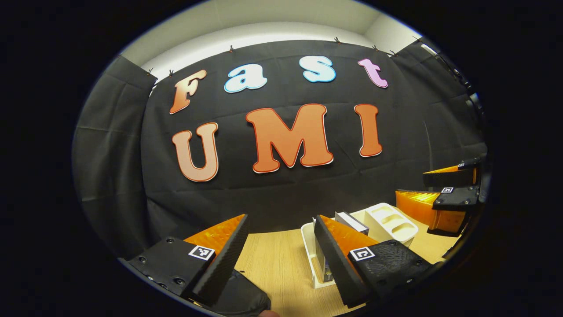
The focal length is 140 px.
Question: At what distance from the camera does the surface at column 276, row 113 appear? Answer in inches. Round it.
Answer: Around 25 in.

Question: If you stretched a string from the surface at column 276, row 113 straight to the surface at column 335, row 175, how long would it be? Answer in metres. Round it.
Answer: Best guess: 0.44 m.

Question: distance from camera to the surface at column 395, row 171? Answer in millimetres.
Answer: Approximately 650 mm.

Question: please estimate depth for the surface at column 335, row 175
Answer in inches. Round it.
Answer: About 26 in from the camera.

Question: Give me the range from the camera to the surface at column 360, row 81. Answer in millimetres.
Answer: Roughly 603 mm from the viewpoint.

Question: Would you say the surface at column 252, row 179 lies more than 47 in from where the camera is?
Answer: no

